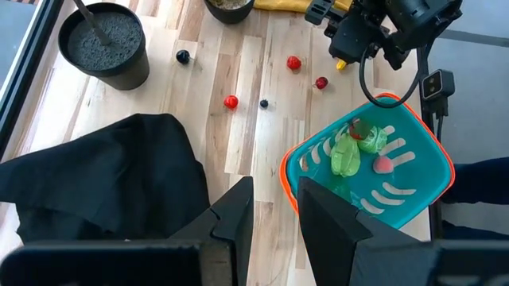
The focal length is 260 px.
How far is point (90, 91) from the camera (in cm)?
45.7
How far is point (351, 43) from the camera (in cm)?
33.5
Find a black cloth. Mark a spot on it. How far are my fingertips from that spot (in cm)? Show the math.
Where the fingertips would meet: at (280, 190), depth ≈ 11.0 cm
Black cloth: at (112, 186), depth ≈ 37.4 cm
Forward = object depth - fingertip depth = 37.4 - 11.0 = 26.4 cm
Right of the fingertips ≈ -22.0 cm
Down from the fingertips ≈ 4.1 cm
Straight-line distance = sqrt(forward^2 + right^2 + down^2) = sqrt(26.4^2 + (-22.0)^2 + 4.1^2) = 34.6 cm
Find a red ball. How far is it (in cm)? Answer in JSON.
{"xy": [231, 102], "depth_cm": 45.3}
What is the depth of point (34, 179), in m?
0.385
